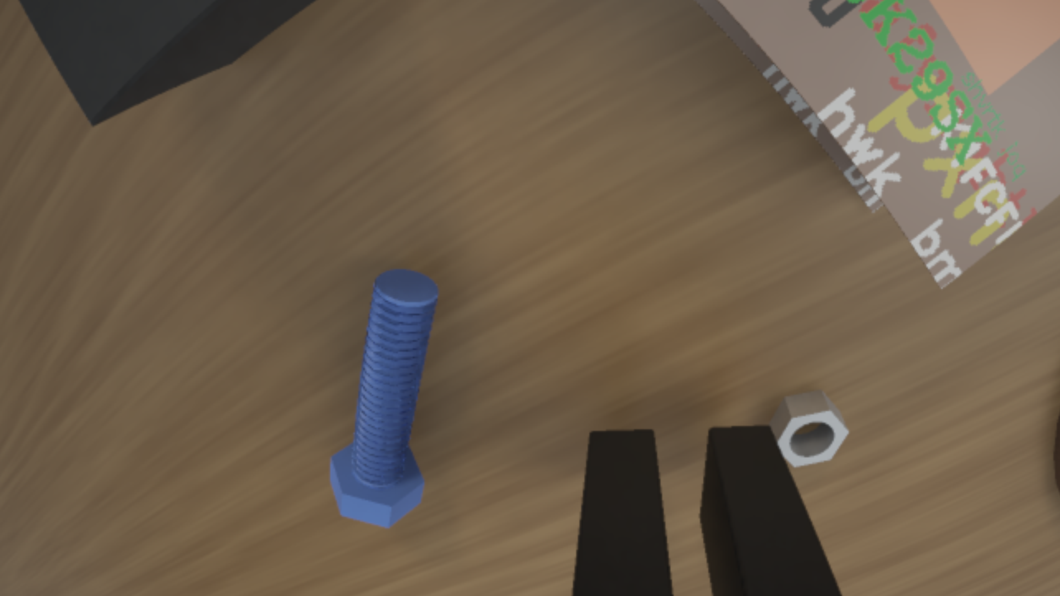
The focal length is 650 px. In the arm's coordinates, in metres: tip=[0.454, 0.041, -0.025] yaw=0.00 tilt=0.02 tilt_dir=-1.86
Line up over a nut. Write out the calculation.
Nut: pixel (814, 439)
Going straight down, the gripper lands at: (673, 438)
Offset right in the image ≈ 0.021 m
Offset up in the image ≈ 0.001 m
Image right, in the arm's axes = (cos(yaw), sin(yaw)) = (cos(0.00), sin(0.00)) = (1.000, 0.000)
Image up, in the arm's axes = (-sin(yaw), cos(yaw)) = (0.000, 1.000)
Move = offset right * image right + offset up * image up = 0.021 * (1.000, 0.000) + 0.001 * (0.000, 1.000) = (0.021, 0.001) m
Target = tip + move = (0.454, 0.041) + (0.021, 0.001) = (0.475, 0.042) m
Distance to move = sqrt(0.021^2 + 0.001^2) = 0.021 m
Lined up before moving (within 0.02 m)? 0.021 >= 0.02, so no
